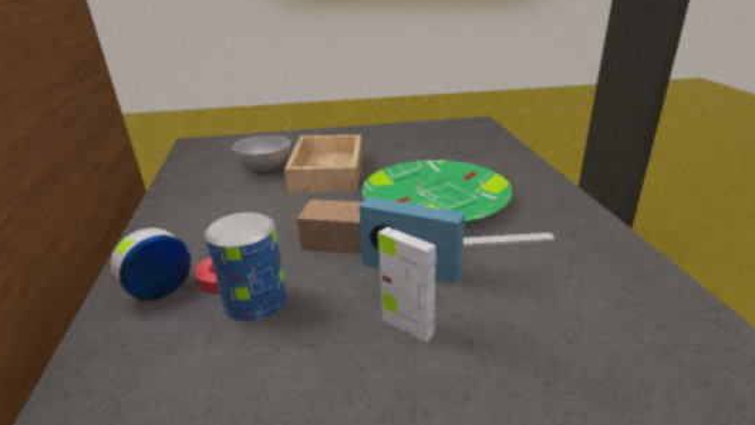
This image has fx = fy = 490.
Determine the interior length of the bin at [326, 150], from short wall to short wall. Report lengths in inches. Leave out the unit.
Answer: 6.4
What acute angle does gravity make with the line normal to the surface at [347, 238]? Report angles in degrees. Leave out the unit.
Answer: 90
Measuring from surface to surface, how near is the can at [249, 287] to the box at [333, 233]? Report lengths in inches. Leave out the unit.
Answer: 3.7
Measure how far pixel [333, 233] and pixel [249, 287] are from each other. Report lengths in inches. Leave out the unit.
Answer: 6.7
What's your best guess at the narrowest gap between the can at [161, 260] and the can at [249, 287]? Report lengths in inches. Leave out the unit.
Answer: 2.5
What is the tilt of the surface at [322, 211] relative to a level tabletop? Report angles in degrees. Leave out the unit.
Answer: 0
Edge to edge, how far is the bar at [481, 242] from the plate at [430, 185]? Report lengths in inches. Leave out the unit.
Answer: 1.1
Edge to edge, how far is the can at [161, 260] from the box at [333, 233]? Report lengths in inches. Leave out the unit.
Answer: 5.6
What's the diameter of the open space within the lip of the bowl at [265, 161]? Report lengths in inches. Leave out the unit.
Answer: 3.9
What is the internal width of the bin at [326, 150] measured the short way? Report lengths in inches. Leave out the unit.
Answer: 4.2
